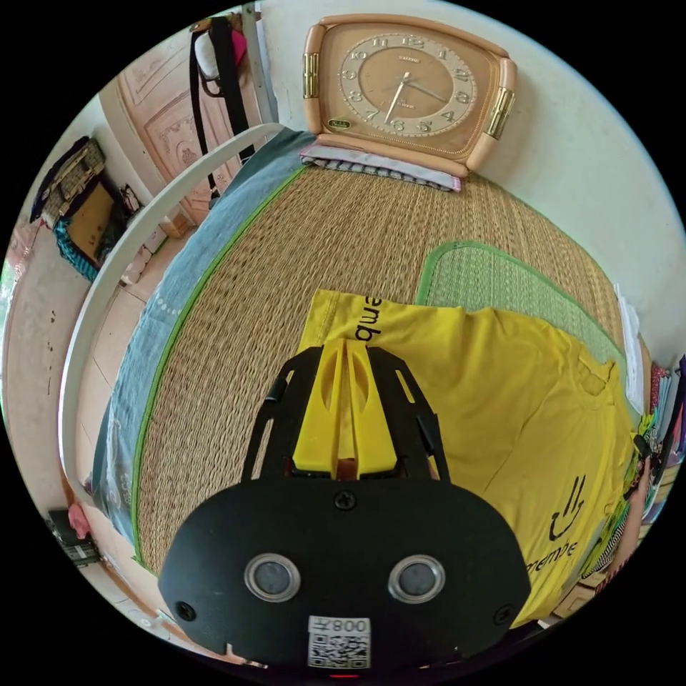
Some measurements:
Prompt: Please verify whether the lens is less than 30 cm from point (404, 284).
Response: Yes.

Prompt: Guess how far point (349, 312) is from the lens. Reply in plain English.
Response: The depth is 18.4 cm.

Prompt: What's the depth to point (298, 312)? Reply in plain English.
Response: About 18.9 cm.

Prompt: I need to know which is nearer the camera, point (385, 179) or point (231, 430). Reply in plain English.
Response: The closer one is point (231, 430).

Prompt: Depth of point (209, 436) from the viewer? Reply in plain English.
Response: It's about 15.6 cm away.

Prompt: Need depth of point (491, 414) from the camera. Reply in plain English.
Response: Its depth is about 15.8 cm.

